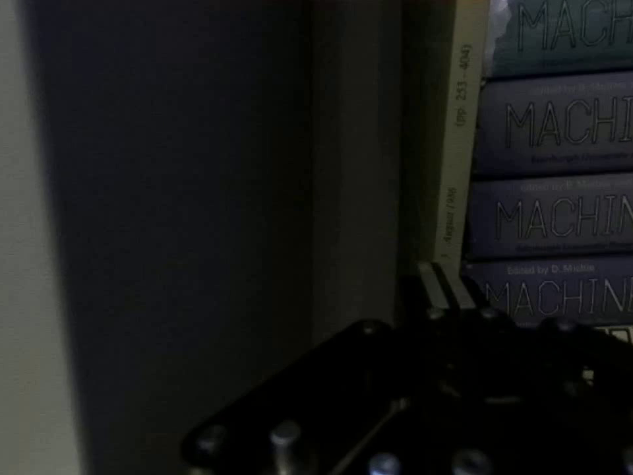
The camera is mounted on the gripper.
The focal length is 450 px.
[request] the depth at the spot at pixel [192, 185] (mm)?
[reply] 145
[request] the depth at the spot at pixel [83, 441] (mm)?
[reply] 101
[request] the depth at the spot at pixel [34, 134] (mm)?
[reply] 85
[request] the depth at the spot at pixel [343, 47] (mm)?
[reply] 354
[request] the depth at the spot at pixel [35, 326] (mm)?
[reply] 95
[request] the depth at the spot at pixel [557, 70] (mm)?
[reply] 189
